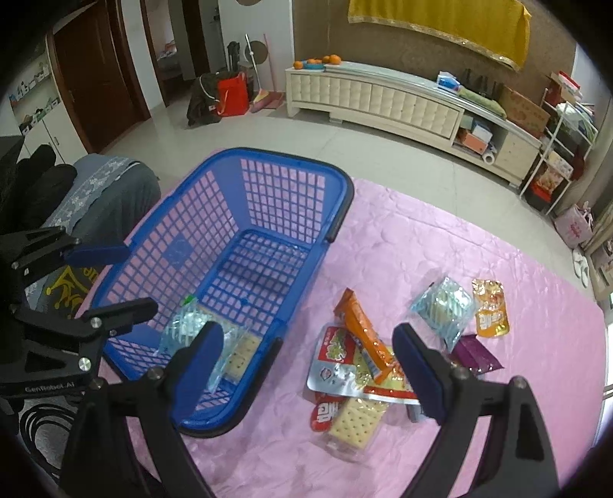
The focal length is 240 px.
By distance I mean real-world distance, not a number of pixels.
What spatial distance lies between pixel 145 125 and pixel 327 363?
9.209ft

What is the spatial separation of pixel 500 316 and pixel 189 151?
66.65 inches

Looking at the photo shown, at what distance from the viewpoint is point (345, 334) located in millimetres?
245

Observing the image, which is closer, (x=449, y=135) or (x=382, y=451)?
(x=382, y=451)

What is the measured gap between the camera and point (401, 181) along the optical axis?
106.0cm

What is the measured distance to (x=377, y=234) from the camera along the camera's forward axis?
0.334 metres

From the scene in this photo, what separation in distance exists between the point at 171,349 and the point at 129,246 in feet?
0.367

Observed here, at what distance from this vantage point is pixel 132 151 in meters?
1.433

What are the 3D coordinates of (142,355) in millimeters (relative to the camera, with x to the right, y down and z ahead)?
(-158, 91, 171)

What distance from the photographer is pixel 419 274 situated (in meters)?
0.296

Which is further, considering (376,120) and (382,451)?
(376,120)

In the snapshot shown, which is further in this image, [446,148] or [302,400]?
[446,148]

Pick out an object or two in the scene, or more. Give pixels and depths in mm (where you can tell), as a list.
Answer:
- blue plastic basket [345, 184]: 210 mm
- orange juice pouch [492, 310]: 256 mm
- clear blue cracker packet [226, 349]
- orange bar [364, 333]: 218 mm
- purple wrapper [475, 354]: 210 mm
- cracker pack [354, 425]: 187 mm

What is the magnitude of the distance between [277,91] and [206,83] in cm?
61.9

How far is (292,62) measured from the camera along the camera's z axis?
1.342 metres

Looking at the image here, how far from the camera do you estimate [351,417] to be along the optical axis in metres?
0.192

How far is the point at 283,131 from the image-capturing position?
52.55 inches

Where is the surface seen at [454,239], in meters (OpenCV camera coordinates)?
(0.240, -0.035, 0.328)
